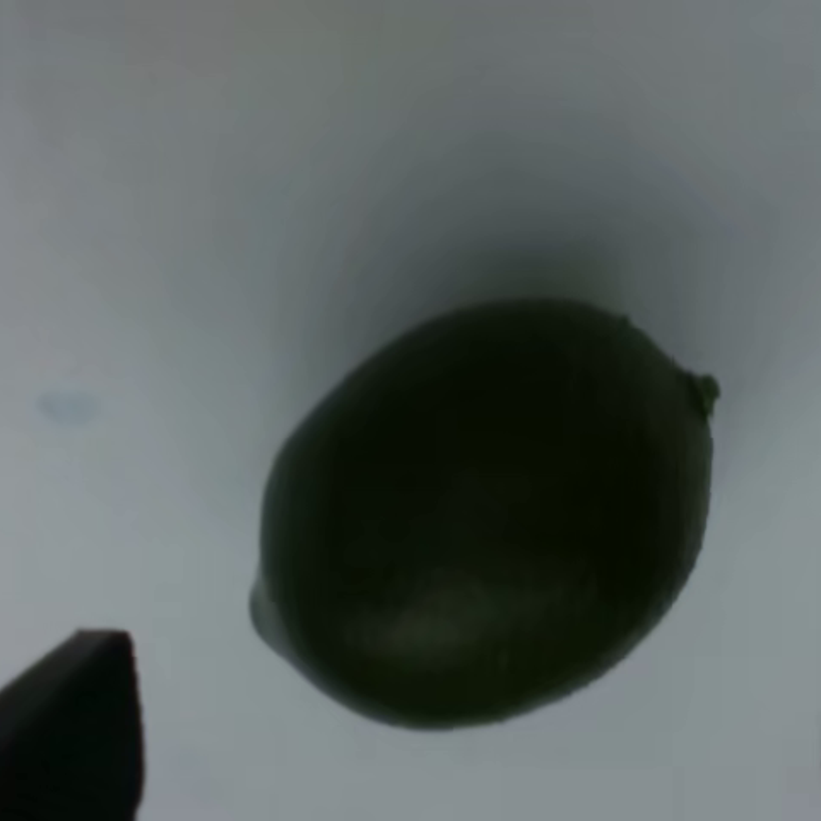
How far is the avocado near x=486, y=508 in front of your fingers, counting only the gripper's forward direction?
Roughly 2.6 centimetres.

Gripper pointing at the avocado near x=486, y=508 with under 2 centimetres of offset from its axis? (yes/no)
Yes.

